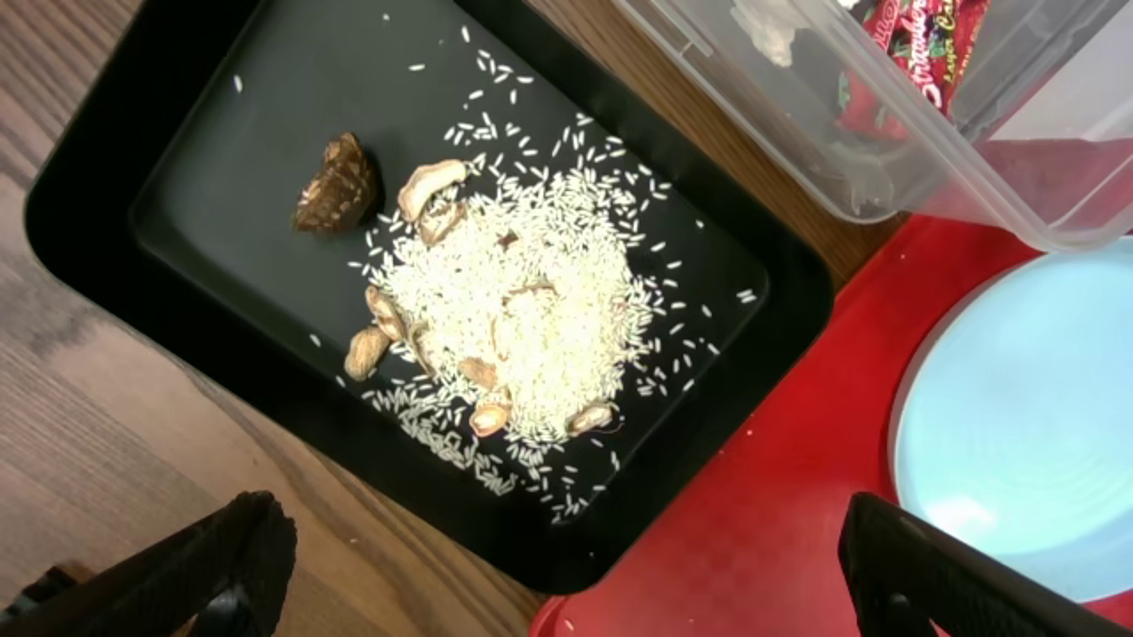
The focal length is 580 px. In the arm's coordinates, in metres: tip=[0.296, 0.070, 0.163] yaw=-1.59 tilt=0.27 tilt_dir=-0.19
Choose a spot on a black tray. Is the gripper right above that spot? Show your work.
Black tray: at (183, 161)
Going straight down, the gripper lands at: (547, 326)
Offset right in the picture ≈ -0.156 m
Offset up in the picture ≈ 0.071 m
Picture right, in the arm's axes = (cos(yaw), sin(yaw)) = (cos(-1.59), sin(-1.59)) = (-0.019, -1.000)
Picture up, in the arm's axes = (-sin(yaw), cos(yaw)) = (1.000, -0.019)
Move = offset right · picture right + offset up · picture up = -0.156 · (-0.019, -1.000) + 0.071 · (1.000, -0.019) = (0.074, 0.155) m
Target = tip + move = (0.296, 0.070) + (0.074, 0.155) = (0.370, 0.225) m
Length of the move = √(0.074² + 0.155²) = 0.172 m
Lined up (within 0.02 m)? 0.172 ≥ 0.02, so no
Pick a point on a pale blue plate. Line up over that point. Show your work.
Pale blue plate: at (1013, 416)
Going straight down, the gripper lands at: (547, 326)
Offset right in the picture ≈ 0.232 m
Offset up in the picture ≈ -0.047 m
Picture right, in the arm's axes = (cos(yaw), sin(yaw)) = (cos(-1.59), sin(-1.59)) = (-0.019, -1.000)
Picture up, in the arm's axes = (-sin(yaw), cos(yaw)) = (1.000, -0.019)
Move = offset right · picture right + offset up · picture up = 0.232 · (-0.019, -1.000) + (-0.047) · (1.000, -0.019) = (-0.051, -0.231) m
Target = tip + move = (0.296, 0.070) + (-0.051, -0.231) = (0.245, -0.161) m
Length of the move = √((-0.051)² + (-0.231)²) = 0.237 m
Lined up before moving (within 0.02 m)? 0.237 ≥ 0.02, so no
